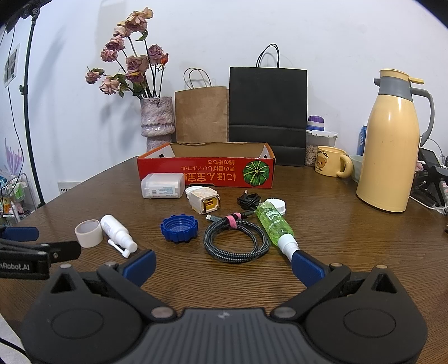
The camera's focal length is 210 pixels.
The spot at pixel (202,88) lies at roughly 67 cm from the camera.
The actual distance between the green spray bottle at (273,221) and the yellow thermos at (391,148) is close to 30 cm.
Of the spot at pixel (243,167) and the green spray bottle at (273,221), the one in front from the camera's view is the green spray bottle at (273,221).
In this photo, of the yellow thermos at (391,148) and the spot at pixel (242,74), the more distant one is the spot at pixel (242,74).
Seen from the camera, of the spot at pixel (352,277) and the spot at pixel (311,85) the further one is the spot at pixel (311,85).
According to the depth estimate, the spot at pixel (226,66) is 66 cm from the camera.
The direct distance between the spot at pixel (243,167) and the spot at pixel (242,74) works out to 36 cm.
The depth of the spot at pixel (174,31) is 62 cm.
